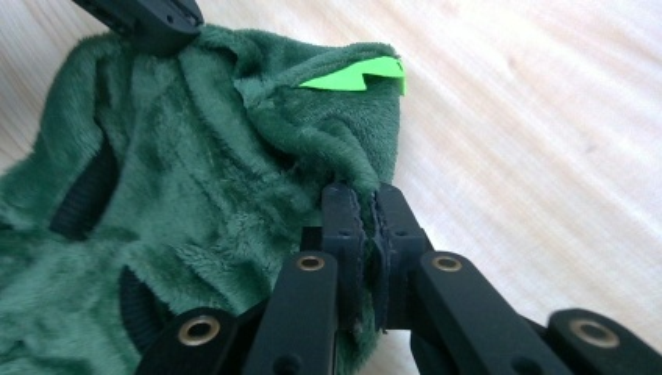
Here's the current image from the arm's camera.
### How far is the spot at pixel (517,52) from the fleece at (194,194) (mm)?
Around 169mm.

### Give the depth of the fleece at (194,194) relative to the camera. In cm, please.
I'd say 11.7cm.

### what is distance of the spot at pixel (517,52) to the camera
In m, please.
I'd say 0.172m.

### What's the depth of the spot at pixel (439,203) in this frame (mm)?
Roughly 147mm from the viewpoint.

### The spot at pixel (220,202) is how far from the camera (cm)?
I'd estimate 11.2cm.

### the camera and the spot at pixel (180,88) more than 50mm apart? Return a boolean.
true

